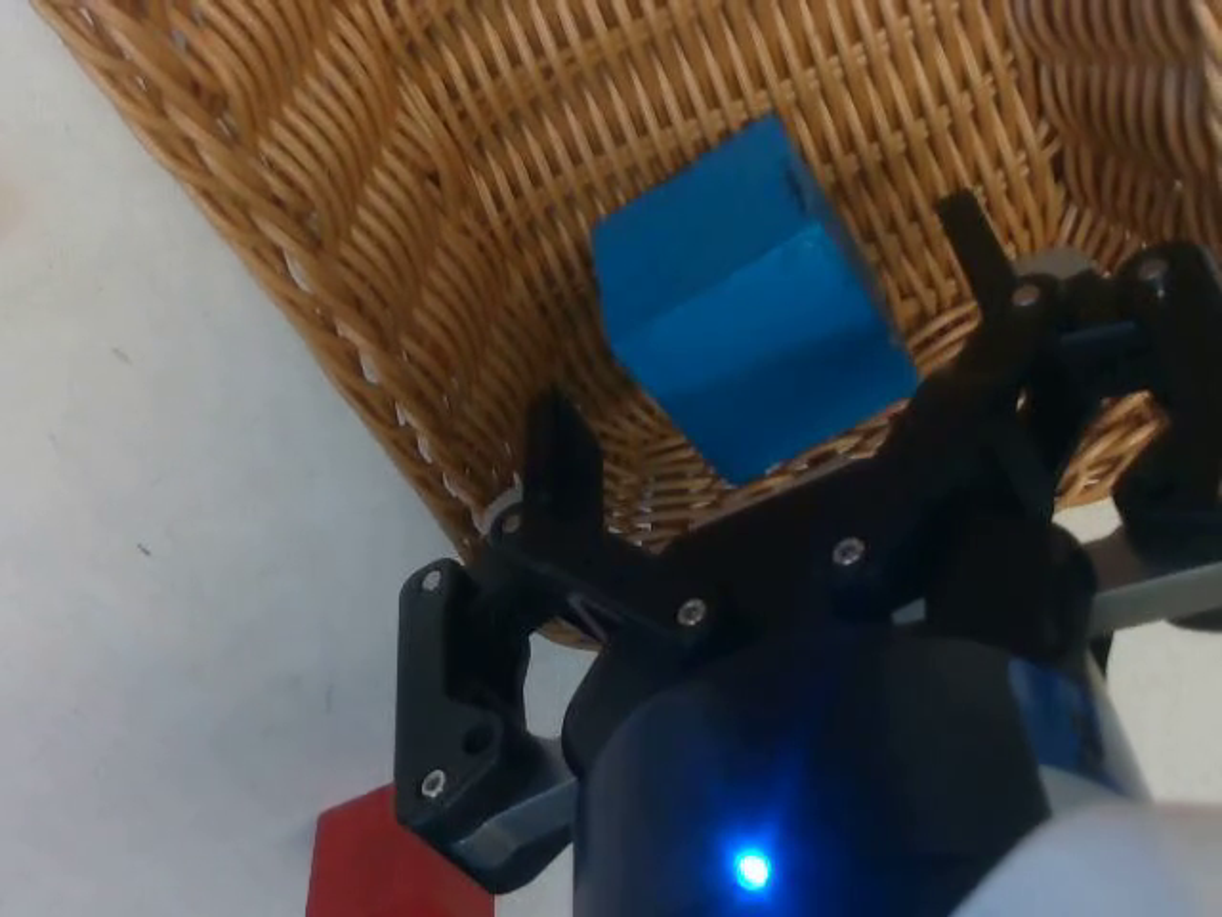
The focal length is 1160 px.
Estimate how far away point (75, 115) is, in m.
0.265
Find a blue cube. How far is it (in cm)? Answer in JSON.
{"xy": [745, 316], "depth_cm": 23.4}
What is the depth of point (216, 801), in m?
0.432
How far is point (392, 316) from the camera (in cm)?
24.7
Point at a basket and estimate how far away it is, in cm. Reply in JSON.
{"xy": [409, 163], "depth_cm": 25.6}
